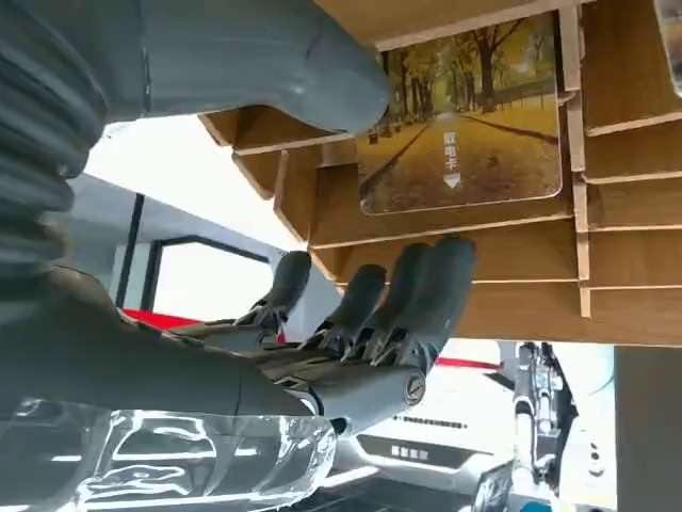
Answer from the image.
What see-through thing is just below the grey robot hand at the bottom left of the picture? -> A clear, shiny plastic object
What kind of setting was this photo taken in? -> It is a bright indoor room with a wooden rack and equipment in the background.
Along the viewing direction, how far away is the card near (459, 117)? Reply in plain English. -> Estimated at 0.122m.
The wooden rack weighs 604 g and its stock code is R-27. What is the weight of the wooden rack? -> The wooden rack weighs 604 g.
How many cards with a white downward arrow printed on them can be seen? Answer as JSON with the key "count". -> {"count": 1}
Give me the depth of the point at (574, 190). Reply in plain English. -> Around 0.129m.
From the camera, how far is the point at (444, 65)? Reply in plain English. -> 0.124m from the camera.
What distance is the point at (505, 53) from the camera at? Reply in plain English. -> It's 0.116m away.
